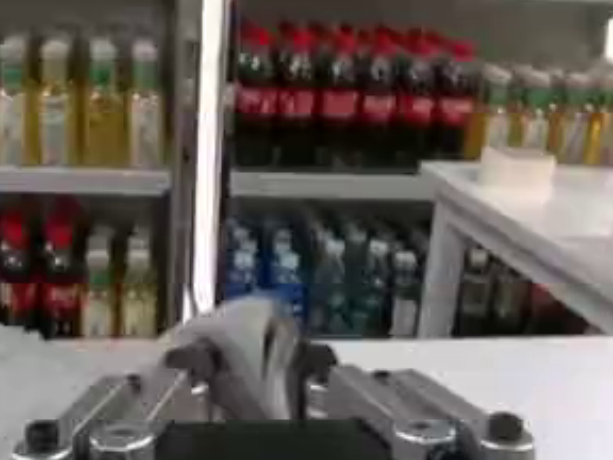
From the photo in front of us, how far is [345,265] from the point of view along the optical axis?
1.272 meters

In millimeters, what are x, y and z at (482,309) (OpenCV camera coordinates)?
(321, 147, 1352)

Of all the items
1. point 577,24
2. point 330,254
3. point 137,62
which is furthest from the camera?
point 577,24

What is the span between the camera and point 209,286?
1133 millimetres

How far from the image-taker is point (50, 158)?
1112 millimetres

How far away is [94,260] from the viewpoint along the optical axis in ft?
3.836

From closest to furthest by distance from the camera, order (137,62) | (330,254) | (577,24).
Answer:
1. (137,62)
2. (330,254)
3. (577,24)

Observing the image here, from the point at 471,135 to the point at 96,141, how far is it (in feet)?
2.153

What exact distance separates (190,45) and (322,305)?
1.724 ft

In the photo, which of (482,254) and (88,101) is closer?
(88,101)

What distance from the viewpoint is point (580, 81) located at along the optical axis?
1.312 m

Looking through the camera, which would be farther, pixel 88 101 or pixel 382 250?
pixel 382 250

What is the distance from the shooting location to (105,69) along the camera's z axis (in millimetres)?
1105

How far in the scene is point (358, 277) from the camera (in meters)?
1.286

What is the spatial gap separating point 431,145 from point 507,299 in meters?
0.323

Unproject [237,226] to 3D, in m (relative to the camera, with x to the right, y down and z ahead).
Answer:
(-0.138, -0.007, 1.374)

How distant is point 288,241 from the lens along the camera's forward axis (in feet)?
4.377

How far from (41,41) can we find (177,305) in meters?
0.506

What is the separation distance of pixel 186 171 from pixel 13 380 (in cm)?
72.4

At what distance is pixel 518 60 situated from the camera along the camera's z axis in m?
1.625

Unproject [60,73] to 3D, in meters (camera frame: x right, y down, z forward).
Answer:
(-0.395, -0.250, 1.089)

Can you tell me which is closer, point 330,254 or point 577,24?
point 330,254

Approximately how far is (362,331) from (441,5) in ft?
2.383
